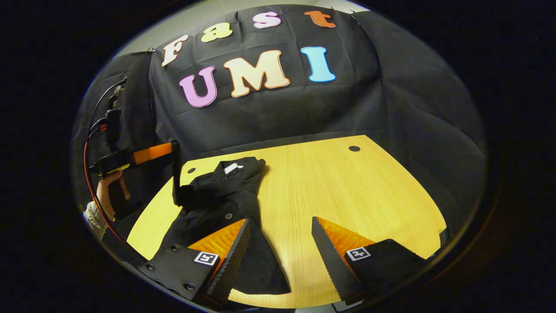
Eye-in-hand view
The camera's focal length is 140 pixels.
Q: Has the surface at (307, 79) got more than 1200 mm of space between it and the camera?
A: No
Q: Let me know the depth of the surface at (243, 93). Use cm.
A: 75.1 cm
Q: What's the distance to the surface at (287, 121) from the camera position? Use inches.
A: 34.3 in
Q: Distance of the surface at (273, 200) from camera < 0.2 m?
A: No
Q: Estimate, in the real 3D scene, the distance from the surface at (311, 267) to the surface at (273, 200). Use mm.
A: 227 mm
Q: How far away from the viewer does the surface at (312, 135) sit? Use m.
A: 0.933 m
